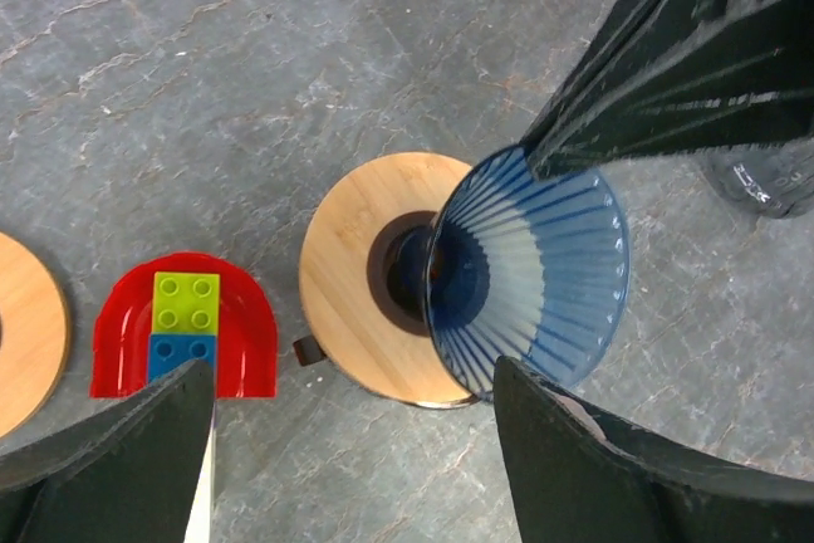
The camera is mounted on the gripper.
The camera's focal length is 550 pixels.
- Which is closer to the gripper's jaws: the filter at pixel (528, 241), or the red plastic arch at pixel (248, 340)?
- It's the filter that's closer.
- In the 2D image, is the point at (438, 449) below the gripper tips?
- Yes.
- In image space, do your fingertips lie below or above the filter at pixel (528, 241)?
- The fingertips appear below the filter at pixel (528, 241) in the photo.
